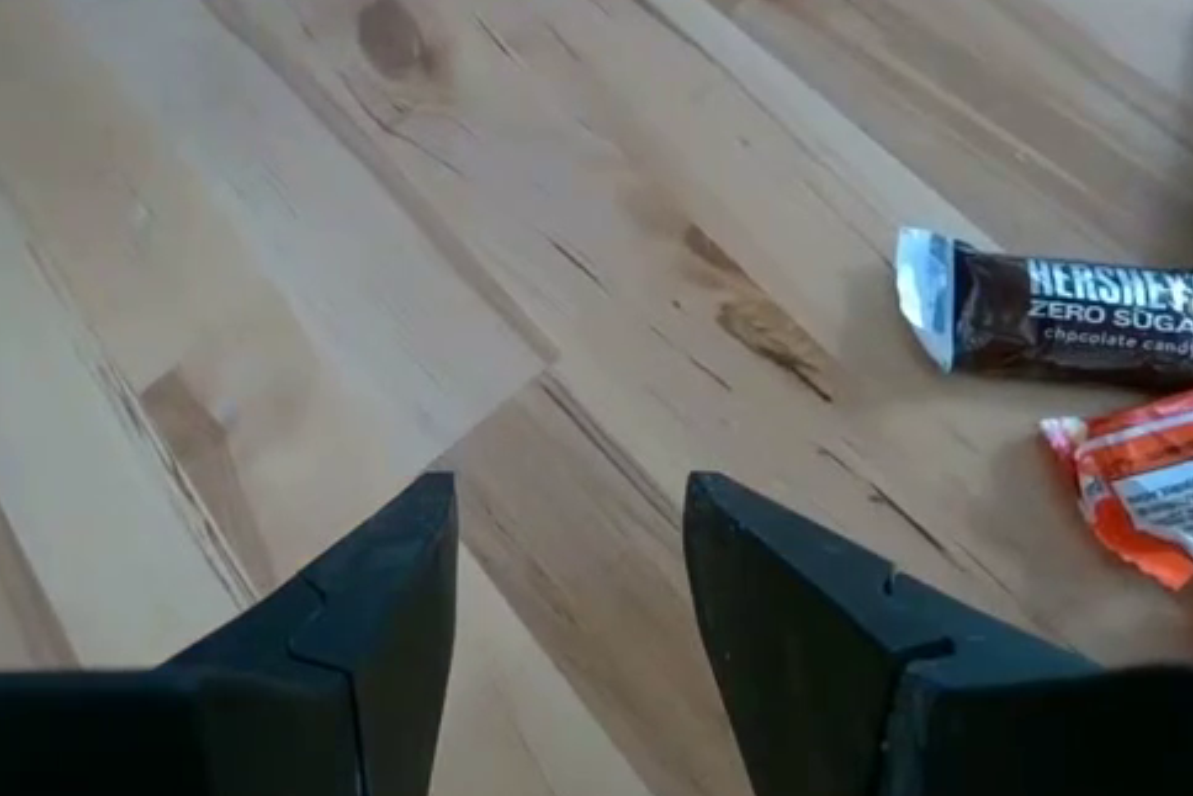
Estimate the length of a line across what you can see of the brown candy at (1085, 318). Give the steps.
True span ≈ 2.3 cm
Endpoints: (1079, 374), (1092, 262)
Span in pixels = sqrt((1092 - 1079)^2 + (374 - 262)^2) = 113 px
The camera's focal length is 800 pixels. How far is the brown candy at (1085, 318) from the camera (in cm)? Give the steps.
Distance from the camera = focal length * true span / span in pixels = 800 * 2.3 / 113 = 16.3 cm
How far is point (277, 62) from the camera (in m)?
0.225
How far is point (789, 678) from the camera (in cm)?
7.6
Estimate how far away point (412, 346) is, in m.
0.193
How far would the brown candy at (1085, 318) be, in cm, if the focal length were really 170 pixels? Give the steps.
Distance from the camera = focal length * true span / span in pixels = 170 * 2.3 / 113 = 3.5 cm
